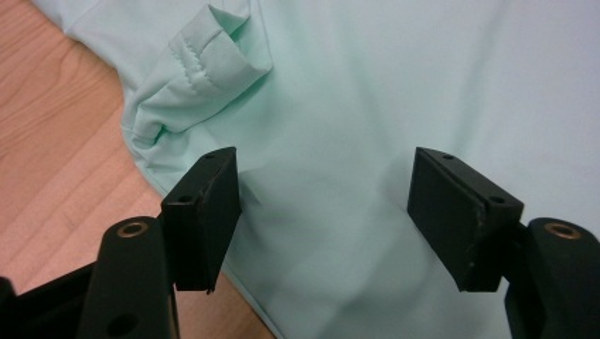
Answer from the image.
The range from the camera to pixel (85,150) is twelve centimetres.
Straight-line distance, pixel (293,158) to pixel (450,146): five centimetres.
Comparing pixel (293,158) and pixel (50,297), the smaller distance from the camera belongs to pixel (50,297).
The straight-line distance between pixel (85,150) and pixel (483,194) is thirteen centimetres.
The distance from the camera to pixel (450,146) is eleven centimetres.
